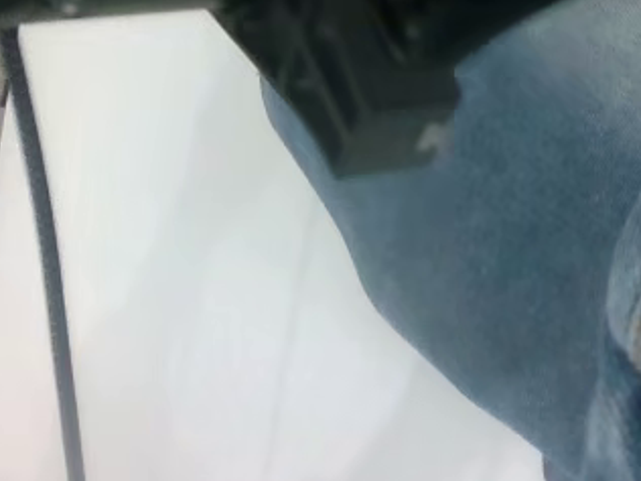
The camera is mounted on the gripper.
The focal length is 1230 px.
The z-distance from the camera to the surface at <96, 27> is 743mm.
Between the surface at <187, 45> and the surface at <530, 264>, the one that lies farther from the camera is the surface at <187, 45>.
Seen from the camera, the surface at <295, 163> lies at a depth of 534mm.
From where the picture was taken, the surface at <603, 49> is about 335mm away.
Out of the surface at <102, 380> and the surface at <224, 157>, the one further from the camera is the surface at <102, 380>.
